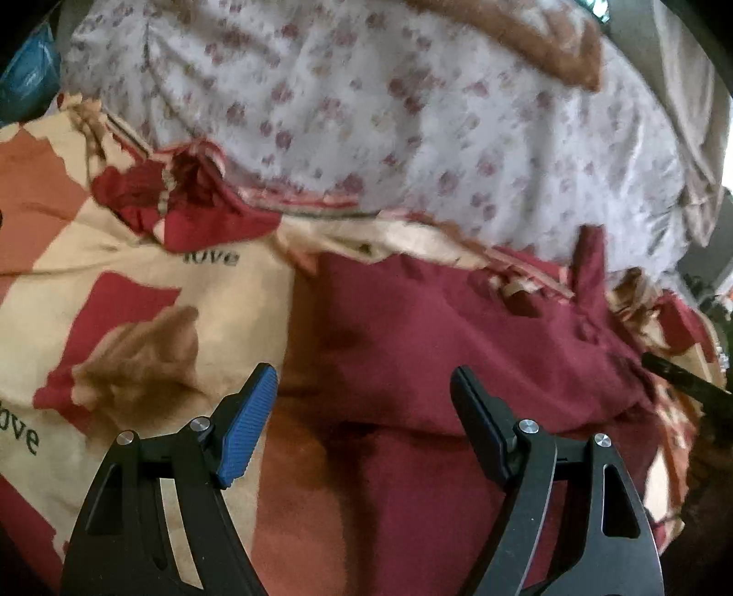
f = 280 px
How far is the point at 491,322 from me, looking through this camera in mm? About 226 millimetres.
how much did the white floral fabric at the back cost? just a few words can't tell from a photo
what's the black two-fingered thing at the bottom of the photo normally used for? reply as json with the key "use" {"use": "gripping and picking up objects"}
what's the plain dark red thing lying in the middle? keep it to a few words a piece of cloth, maybe clothing
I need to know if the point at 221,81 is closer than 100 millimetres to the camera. Nope.
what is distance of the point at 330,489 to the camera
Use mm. 120 millimetres or so.
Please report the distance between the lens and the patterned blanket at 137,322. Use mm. I'd estimate 158 millimetres.
